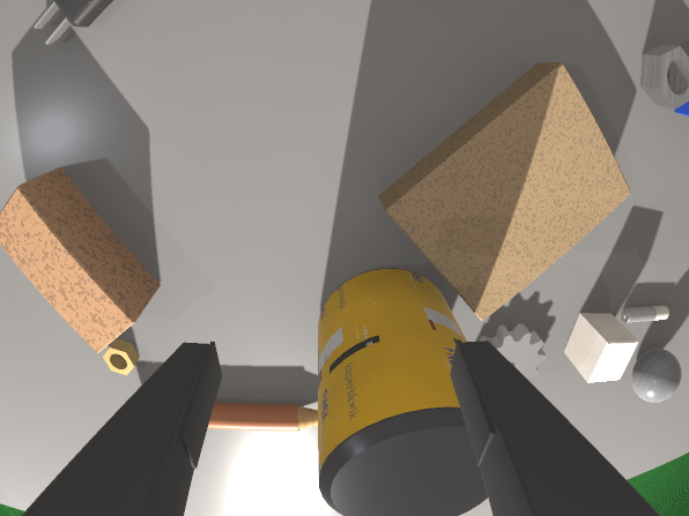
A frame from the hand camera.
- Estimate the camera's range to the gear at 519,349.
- 0.232 meters.
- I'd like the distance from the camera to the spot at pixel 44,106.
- 0.169 meters.
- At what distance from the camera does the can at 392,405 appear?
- 0.125 meters.
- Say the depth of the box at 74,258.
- 0.163 meters.
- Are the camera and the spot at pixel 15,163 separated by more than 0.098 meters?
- Yes.
